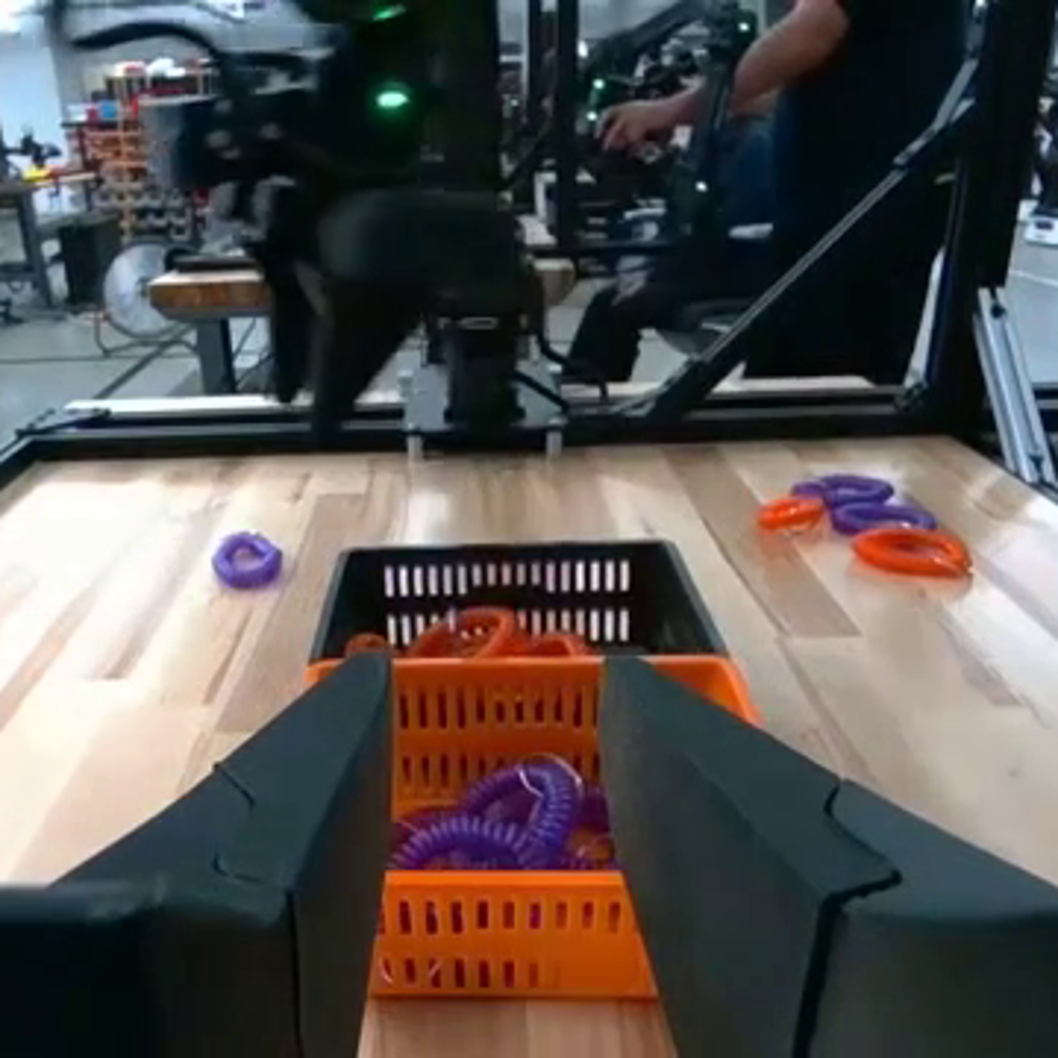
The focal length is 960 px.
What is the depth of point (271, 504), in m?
0.690
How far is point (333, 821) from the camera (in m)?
0.068
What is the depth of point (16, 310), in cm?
447.9
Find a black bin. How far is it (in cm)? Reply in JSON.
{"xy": [612, 592], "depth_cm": 45.6}
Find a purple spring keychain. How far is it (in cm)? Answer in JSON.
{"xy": [248, 559], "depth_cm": 59.5}
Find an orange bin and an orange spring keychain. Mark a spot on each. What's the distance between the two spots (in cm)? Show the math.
Orange bin: at (509, 936), depth ≈ 26.9 cm
Orange spring keychain: at (921, 553), depth ≈ 55.4 cm
Gap across the image ≈ 28.5 cm
Depth gap = 55.4 - 26.9 = 28.5 cm
Distance = √(gap across the image² + depth gap²) = √(28.5² + 28.5²) = 40.3 cm
